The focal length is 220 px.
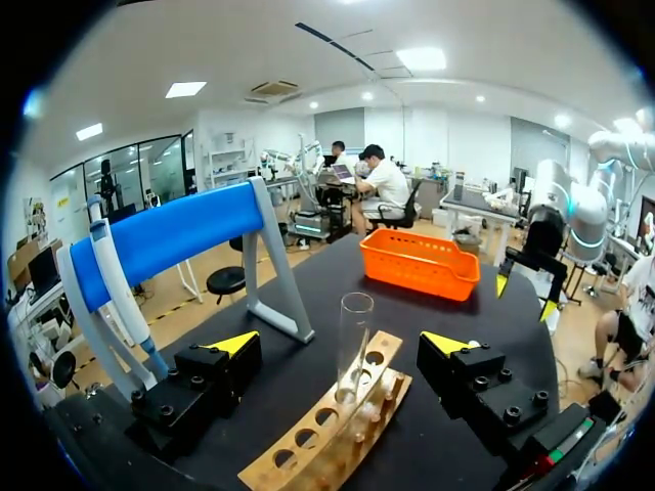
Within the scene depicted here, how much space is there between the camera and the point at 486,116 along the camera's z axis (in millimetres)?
3249

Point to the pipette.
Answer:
(115, 292)

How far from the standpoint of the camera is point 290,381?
0.937ft

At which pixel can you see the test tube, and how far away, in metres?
[352,342], 0.136 metres

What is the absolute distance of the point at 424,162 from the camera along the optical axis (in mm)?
4323

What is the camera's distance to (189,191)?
14.904 feet

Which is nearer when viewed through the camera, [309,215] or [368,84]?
[309,215]

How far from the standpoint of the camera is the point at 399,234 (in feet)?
1.963

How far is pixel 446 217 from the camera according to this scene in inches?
128.00

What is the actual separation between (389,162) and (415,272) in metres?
2.054

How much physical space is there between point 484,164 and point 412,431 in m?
5.349

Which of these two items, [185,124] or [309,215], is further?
[185,124]

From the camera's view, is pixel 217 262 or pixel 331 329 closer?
pixel 331 329

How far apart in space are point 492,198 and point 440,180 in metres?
2.060

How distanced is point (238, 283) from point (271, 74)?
3289 millimetres

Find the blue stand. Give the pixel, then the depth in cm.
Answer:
(169, 240), 18.5 cm

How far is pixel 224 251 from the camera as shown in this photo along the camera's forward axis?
2.638 meters

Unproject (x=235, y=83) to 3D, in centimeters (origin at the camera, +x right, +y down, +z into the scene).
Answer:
(-168.9, -286.8, 245.2)

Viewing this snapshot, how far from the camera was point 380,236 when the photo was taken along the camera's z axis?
0.611 meters

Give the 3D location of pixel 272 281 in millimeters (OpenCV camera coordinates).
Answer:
(-165, 67, 536)
